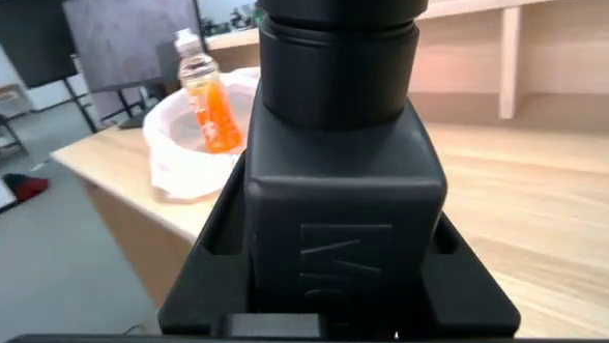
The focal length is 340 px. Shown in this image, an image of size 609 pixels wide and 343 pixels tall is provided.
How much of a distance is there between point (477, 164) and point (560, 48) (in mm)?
234

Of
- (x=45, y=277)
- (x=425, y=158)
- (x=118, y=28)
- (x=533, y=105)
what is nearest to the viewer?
(x=425, y=158)

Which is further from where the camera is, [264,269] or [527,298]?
[527,298]

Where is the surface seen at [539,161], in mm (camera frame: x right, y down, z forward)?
(270, -12, 394)

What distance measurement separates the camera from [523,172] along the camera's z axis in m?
0.386

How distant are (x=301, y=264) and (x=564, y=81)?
60.2cm

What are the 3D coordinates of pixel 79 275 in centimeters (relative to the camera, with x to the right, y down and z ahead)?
(-119.8, 55.2, 175.6)

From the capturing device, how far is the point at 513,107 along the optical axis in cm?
49.2

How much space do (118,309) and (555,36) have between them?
5.603ft

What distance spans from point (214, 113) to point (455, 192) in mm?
399

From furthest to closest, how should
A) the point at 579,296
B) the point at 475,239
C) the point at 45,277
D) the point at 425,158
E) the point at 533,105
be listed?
the point at 45,277
the point at 533,105
the point at 475,239
the point at 579,296
the point at 425,158

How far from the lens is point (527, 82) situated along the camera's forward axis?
0.540m

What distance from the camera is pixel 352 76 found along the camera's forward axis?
0.062m

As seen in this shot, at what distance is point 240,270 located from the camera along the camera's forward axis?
0.074 meters

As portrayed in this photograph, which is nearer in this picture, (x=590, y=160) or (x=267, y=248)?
(x=267, y=248)

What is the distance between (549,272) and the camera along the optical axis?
27.3cm

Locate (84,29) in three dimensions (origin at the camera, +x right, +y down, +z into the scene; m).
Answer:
(-0.708, -0.457, 1.053)

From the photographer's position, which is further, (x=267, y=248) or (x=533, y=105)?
(x=533, y=105)

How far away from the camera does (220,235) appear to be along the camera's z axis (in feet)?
0.284

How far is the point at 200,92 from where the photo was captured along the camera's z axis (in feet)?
1.832

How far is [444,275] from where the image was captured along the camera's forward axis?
75 mm

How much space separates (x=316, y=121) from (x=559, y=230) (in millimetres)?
332

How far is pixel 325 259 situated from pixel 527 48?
593 millimetres
